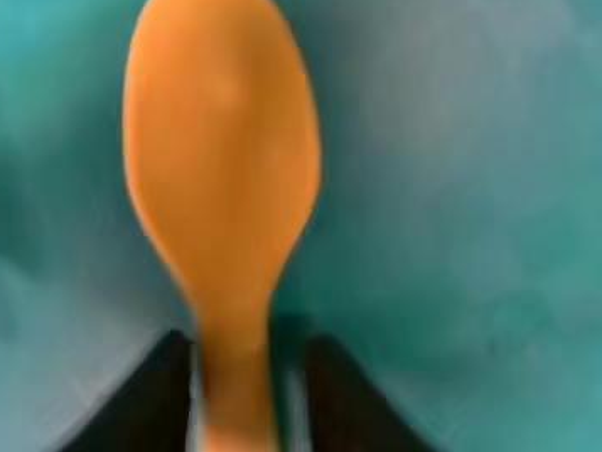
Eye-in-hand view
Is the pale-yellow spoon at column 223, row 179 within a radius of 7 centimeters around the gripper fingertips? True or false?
True.
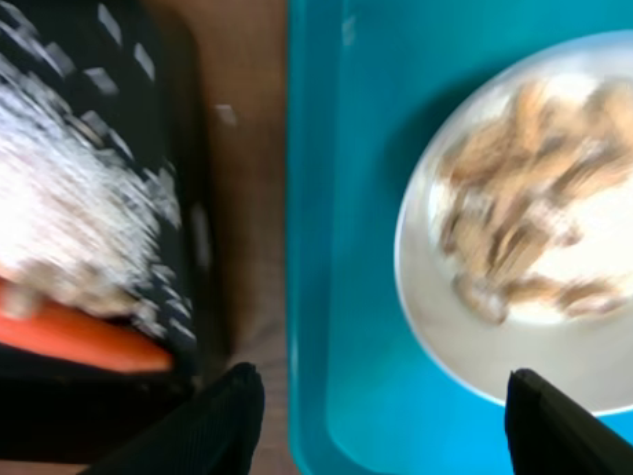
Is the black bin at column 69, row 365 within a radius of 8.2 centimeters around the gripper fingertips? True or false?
False.
